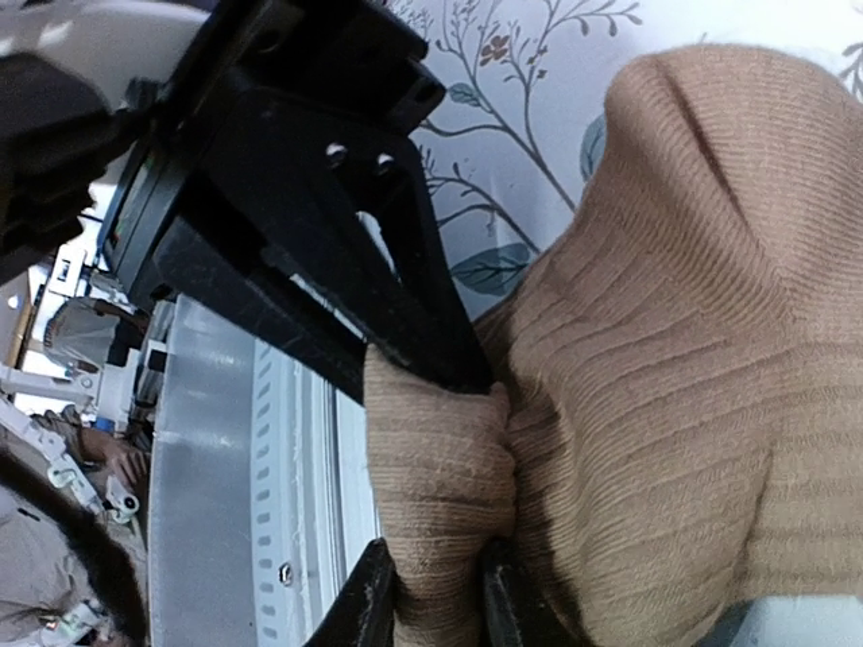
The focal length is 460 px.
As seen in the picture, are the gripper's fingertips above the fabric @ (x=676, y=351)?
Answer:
no
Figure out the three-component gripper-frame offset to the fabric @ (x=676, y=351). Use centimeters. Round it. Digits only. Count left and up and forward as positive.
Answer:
(-4, +5, +0)
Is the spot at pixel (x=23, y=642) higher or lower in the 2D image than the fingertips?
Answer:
lower
